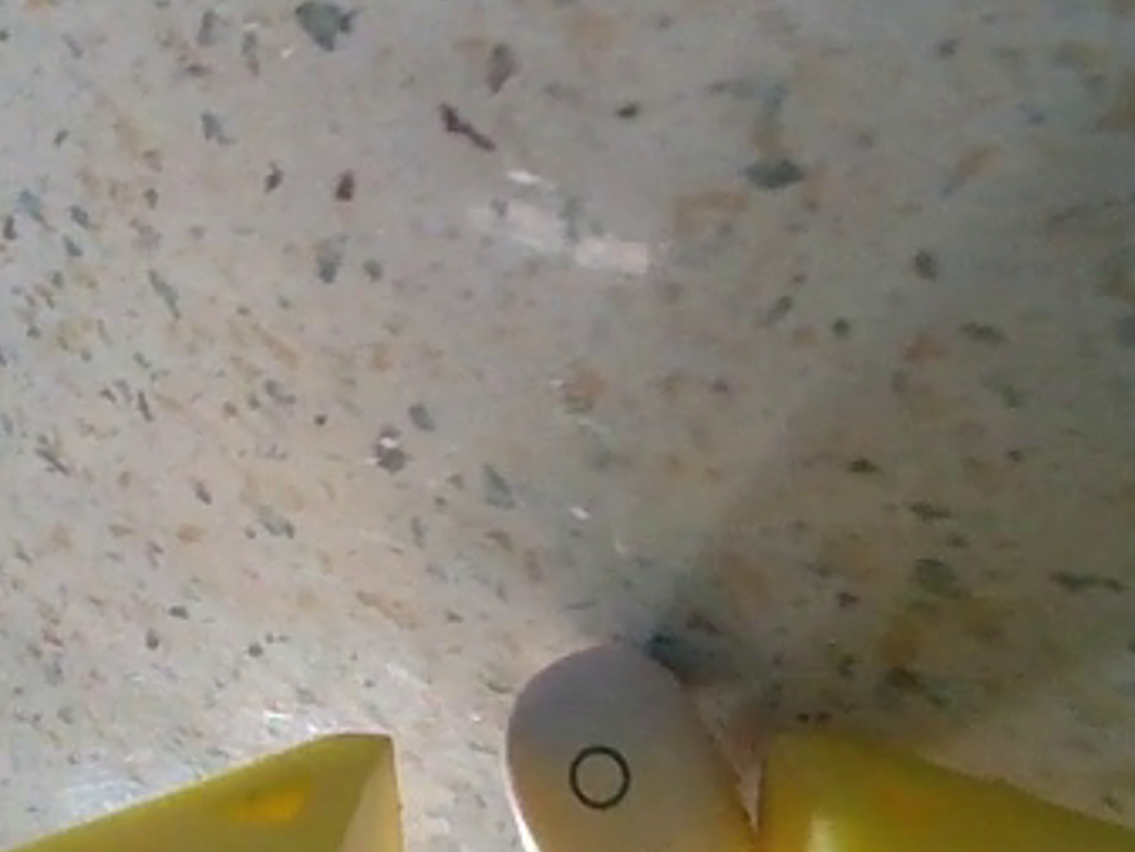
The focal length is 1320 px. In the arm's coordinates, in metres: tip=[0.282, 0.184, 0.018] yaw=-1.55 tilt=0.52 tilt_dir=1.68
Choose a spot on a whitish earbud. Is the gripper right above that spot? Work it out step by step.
Whitish earbud: at (628, 796)
Spot straight below the gripper: (576, 799)
Gap right in the image: about 0.004 m
Gap up in the image: about 0.003 m
Image right, in the arm's axes = (cos(yaw), sin(yaw)) = (cos(-1.55), sin(-1.55)) = (0.021, -1.000)
Image up, in the arm's axes = (-sin(yaw), cos(yaw)) = (1.000, 0.021)
Move = gap right * image right + gap up * image up = 0.004 * (0.021, -1.000) + 0.003 * (1.000, 0.021) = (0.003, -0.004) m
New position = tip + move = (0.282, 0.184) + (0.003, -0.004) = (0.285, 0.180) m
Distance to move = sqrt(0.003^2 + (-0.004)^2) = 0.005 m
Lined up (within 0.02 m)? 0.005 < 0.02, so yes
